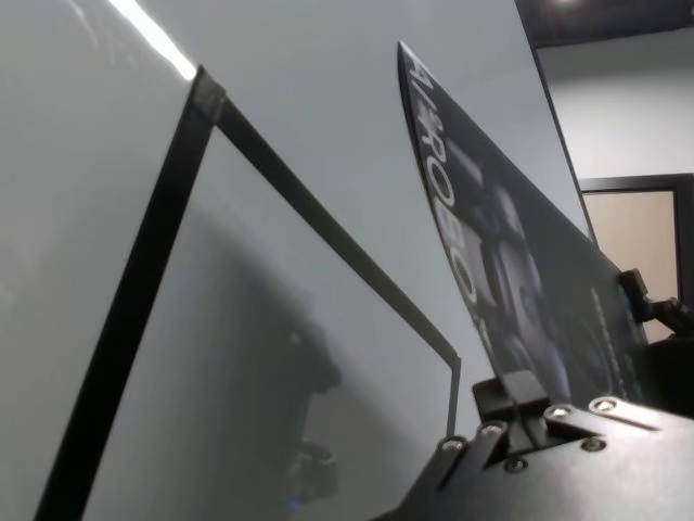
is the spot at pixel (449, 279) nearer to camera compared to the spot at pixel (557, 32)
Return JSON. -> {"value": true}
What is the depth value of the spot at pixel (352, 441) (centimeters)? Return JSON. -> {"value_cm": 34.9}
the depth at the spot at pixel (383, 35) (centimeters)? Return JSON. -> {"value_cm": 41.6}
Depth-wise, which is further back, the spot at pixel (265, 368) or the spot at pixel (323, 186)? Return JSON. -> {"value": "spot at pixel (323, 186)"}
